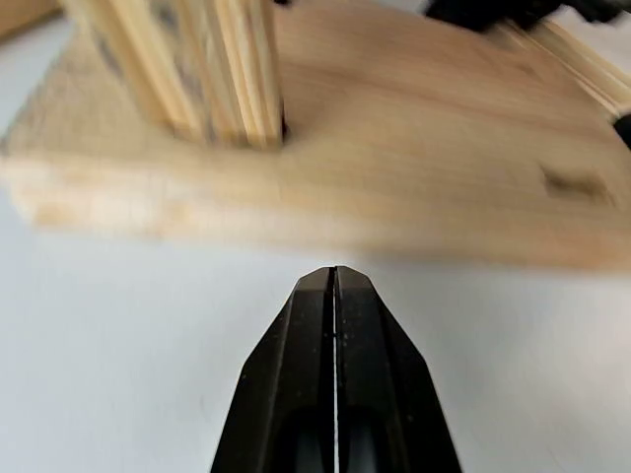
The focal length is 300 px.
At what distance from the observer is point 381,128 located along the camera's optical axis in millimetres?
130

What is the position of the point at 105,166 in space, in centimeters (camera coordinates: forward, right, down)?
(9.9, -7.2, -2.9)

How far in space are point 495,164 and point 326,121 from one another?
0.254 ft

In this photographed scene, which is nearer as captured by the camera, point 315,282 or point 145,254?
point 315,282

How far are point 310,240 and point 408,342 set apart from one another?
0.206ft

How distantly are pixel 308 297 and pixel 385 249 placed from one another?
5.7 centimetres

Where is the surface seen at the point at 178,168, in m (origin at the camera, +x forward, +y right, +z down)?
(0.104, -0.051, -0.030)

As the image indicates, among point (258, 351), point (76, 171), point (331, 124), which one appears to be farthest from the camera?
point (331, 124)

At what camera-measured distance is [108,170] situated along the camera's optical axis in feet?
0.33

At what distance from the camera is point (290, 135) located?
11.4 centimetres

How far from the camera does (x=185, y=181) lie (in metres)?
0.10

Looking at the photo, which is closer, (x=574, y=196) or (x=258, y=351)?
(x=258, y=351)

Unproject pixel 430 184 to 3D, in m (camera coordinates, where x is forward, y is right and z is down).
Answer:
(0.119, 0.042, -0.028)

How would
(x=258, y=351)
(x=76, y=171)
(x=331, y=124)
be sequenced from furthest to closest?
(x=331, y=124)
(x=76, y=171)
(x=258, y=351)

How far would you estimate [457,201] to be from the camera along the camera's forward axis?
0.396ft

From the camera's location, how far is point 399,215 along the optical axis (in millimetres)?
113

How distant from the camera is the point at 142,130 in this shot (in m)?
0.10

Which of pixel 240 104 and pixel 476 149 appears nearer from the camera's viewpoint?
pixel 240 104

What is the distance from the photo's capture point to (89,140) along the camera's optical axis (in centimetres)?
9.7

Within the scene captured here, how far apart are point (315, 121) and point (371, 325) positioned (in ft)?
0.29

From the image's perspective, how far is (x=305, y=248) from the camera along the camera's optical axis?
0.390 ft

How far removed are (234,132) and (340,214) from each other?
0.155 ft

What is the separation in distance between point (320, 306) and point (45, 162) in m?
0.10
